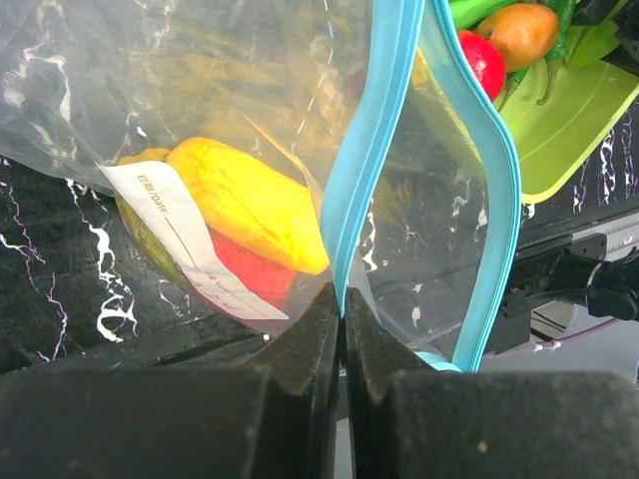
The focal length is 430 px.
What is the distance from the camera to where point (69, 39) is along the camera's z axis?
0.291 meters

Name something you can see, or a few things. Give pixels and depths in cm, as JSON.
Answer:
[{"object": "zipper", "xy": [366, 160], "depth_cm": 10.9}]

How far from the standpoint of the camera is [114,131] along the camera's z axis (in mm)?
306

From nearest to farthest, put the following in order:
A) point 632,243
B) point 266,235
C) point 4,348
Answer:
point 266,235, point 4,348, point 632,243

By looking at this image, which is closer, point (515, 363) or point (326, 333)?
point (326, 333)

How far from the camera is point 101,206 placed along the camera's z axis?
317 mm

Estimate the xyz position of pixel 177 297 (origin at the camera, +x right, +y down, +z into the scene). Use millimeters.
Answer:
(-113, 47, 352)

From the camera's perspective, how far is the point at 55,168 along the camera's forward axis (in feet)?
0.985

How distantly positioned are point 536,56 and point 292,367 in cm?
41.7

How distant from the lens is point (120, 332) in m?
0.338

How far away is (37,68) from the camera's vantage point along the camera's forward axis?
28.7 cm

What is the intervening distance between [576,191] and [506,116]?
6.72 inches

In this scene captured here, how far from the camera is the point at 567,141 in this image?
17.16 inches

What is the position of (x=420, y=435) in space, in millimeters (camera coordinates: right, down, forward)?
(7, 14, 30)

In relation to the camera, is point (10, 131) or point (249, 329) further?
point (249, 329)

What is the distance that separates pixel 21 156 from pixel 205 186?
144 mm

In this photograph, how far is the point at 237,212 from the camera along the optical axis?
0.238 m

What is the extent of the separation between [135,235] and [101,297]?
5.4 centimetres
